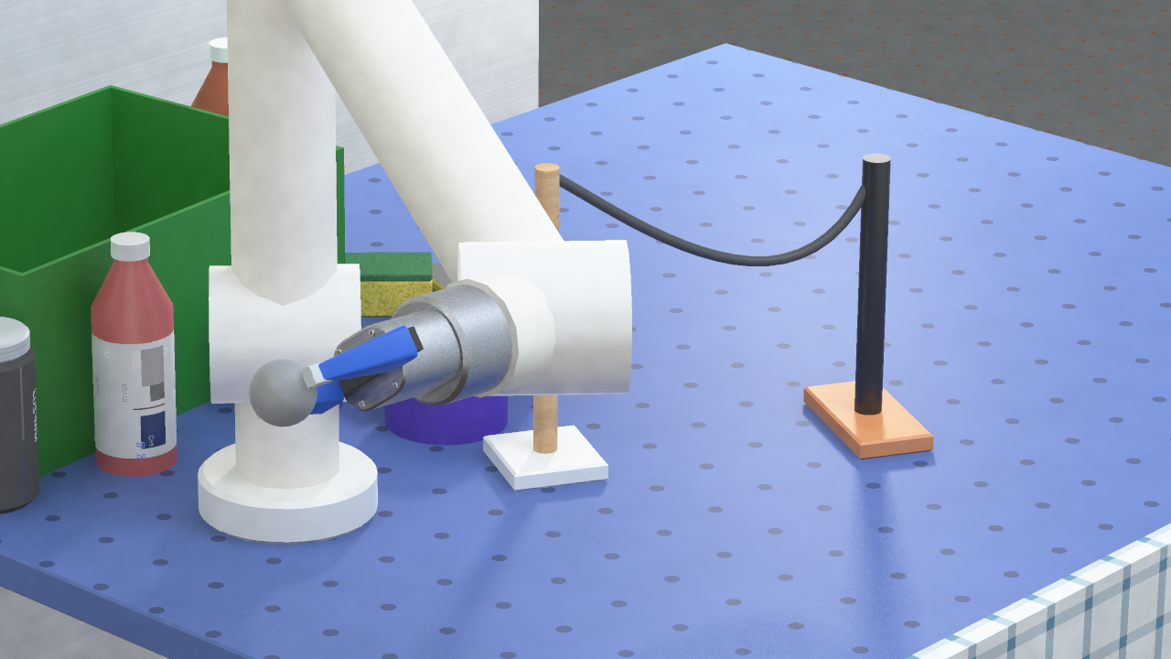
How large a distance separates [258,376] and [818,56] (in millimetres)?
3827

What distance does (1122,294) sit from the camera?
3969 mm

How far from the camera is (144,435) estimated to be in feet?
11.713

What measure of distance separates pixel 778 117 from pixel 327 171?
1052 mm

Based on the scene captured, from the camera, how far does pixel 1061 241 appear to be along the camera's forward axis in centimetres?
409.0

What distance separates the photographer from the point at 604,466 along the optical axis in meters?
3.576

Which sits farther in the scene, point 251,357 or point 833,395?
point 833,395

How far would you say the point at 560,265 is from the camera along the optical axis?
3.067 m

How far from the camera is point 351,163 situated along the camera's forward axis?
463.5cm

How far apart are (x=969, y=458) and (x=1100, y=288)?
0.402 metres

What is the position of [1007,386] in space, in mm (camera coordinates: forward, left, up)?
(3770, -345, -47)

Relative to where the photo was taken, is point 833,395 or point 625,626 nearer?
point 625,626

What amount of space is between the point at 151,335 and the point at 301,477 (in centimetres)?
17.5

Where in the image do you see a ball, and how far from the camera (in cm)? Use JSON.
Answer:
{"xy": [281, 393], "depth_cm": 289.8}

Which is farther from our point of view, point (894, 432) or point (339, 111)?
point (339, 111)

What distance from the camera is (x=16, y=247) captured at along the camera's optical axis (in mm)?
3880

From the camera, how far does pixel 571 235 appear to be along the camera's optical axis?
4091 mm

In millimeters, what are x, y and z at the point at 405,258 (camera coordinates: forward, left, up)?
(3924, 153, 60)
